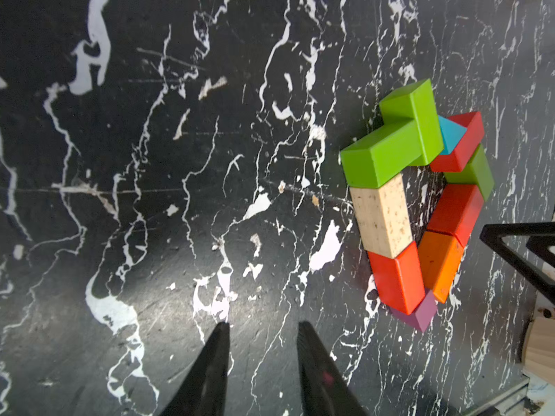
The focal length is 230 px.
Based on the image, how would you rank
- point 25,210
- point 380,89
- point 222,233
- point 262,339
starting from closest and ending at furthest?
point 25,210 < point 222,233 < point 262,339 < point 380,89

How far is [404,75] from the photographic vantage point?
0.22 m

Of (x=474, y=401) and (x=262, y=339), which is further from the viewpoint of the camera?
(x=474, y=401)

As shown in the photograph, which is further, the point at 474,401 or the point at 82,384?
the point at 474,401

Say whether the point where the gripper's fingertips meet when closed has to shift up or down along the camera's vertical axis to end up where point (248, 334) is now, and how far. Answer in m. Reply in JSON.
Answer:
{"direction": "down", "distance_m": 0.034}

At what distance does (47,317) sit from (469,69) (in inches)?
16.83

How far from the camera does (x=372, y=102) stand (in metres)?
0.20

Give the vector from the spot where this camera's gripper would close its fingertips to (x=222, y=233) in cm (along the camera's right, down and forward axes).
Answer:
(-3.0, -3.4, 5.0)

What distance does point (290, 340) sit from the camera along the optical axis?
0.18 metres

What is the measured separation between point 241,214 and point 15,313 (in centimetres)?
11.5

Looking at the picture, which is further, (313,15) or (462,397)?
(462,397)

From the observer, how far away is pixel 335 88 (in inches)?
7.15

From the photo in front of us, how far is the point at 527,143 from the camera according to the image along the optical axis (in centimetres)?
40.4

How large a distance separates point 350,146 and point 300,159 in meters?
0.05

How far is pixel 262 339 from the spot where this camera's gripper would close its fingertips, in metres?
0.09

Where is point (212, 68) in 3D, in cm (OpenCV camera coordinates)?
(-3.8, -7.6, 13.2)

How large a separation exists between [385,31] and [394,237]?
16.5 cm

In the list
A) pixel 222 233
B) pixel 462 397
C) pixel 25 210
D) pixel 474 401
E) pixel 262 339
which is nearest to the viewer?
pixel 25 210

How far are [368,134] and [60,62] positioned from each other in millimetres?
206

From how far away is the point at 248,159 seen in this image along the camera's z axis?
0.492ft

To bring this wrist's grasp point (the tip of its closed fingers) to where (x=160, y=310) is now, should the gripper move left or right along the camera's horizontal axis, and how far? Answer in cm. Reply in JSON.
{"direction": "left", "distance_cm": 6.2}

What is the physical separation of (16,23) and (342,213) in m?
0.21

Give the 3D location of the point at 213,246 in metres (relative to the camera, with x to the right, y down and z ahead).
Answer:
(-0.040, 0.022, 0.144)

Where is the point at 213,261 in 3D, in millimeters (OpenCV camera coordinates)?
(-41, 32, 145)

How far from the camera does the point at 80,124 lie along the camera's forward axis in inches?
4.08

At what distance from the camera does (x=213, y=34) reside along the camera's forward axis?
0.428ft

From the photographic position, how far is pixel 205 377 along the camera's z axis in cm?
6.5
